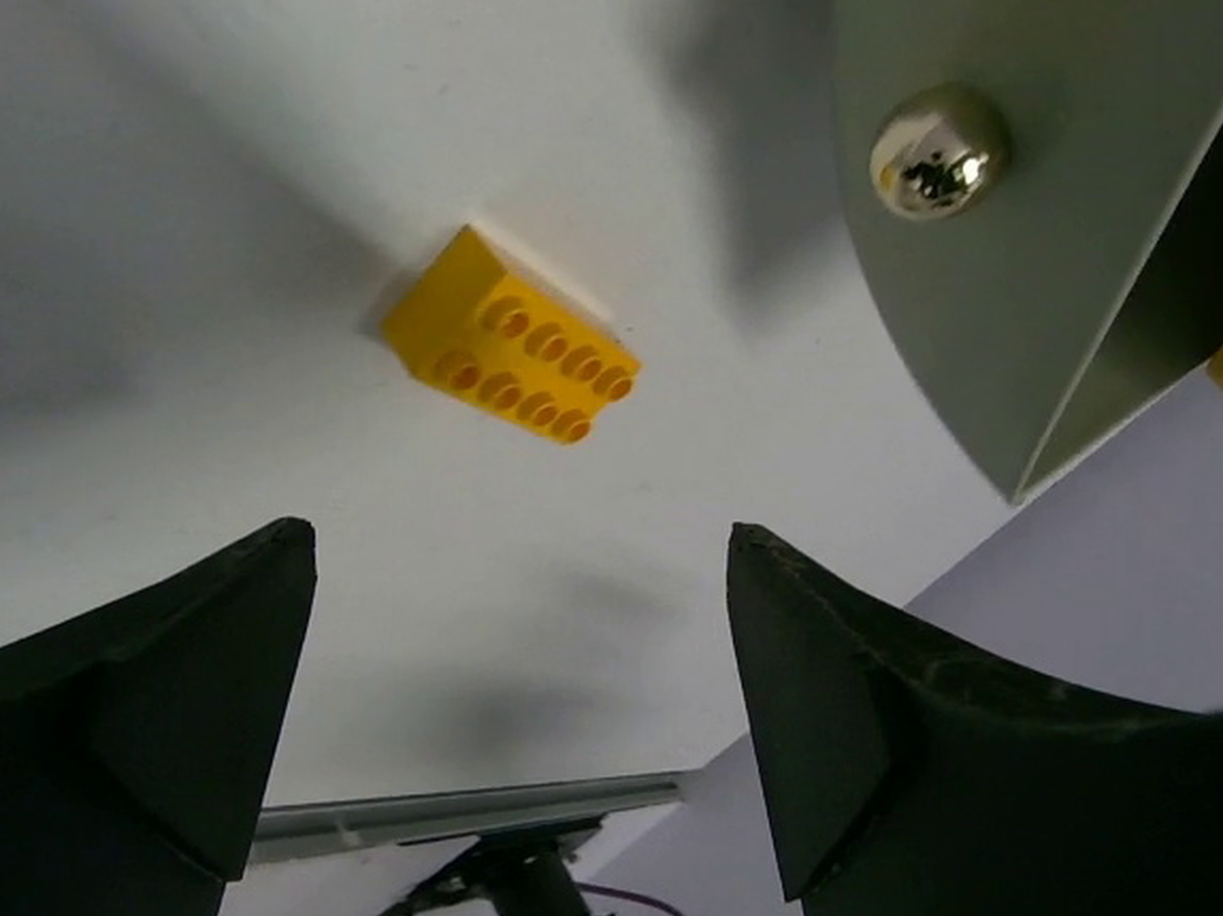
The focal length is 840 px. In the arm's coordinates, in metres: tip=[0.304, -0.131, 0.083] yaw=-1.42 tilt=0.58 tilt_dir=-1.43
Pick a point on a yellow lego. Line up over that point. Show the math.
Yellow lego: pixel (474, 331)
Where the gripper would land: (353, 318)
Error right in the picture ≈ 0.019 m
Error up in the picture ≈ 0.001 m
Picture right, in the arm's axes = (cos(yaw), sin(yaw)) = (cos(-1.42), sin(-1.42)) = (0.150, -0.989)
Picture up, in the arm's axes = (-sin(yaw), cos(yaw)) = (0.989, 0.150)
Move = error right × picture right + error up × picture up = 0.019 × (0.150, -0.989) + 0.001 × (0.989, 0.150) = (0.004, -0.019) m
New position = tip + move = (0.304, -0.131) + (0.004, -0.019) = (0.308, -0.150) m
Distance to move = √(0.004² + (-0.019)²) = 0.019 m
Lined up already (within 0.02 m)? 0.019 < 0.02, so yes
